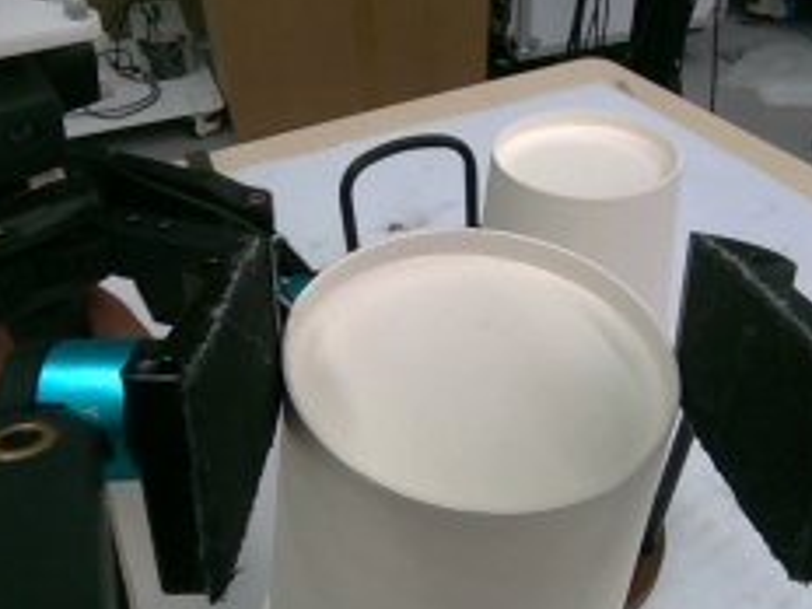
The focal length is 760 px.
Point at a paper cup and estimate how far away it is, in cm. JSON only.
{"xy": [582, 180], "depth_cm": 22.2}
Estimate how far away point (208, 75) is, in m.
2.164
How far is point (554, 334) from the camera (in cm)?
11.1
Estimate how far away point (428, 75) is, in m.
2.076
